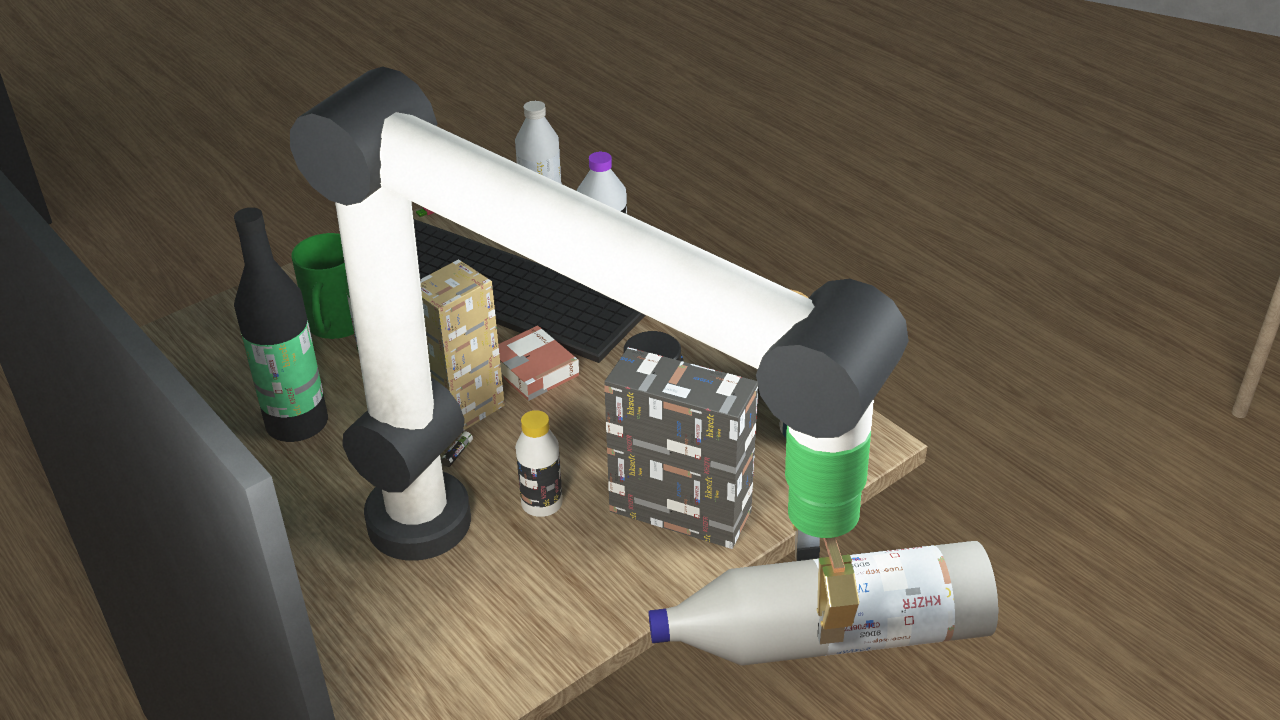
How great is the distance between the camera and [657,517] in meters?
1.51

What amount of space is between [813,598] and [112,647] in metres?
1.53

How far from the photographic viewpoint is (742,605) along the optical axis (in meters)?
1.21

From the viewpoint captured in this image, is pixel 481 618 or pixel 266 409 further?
pixel 266 409

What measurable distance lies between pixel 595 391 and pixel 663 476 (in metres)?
0.26

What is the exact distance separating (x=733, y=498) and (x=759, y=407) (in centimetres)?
25.1

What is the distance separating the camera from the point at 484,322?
62.35 inches

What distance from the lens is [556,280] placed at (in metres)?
1.85

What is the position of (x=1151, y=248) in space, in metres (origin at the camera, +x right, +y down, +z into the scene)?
(1.182, -0.258, 3.144)

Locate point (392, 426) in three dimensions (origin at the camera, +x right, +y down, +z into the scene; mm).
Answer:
(-252, 68, 1388)

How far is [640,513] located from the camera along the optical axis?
1.52 meters

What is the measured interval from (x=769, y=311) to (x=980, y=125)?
2709 mm

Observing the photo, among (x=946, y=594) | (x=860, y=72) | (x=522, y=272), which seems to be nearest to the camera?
(x=946, y=594)

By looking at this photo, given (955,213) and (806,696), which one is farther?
(955,213)

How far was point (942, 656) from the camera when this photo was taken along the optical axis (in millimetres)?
2258

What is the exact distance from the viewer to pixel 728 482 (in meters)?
1.43

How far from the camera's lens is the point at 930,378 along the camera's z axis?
2801 mm
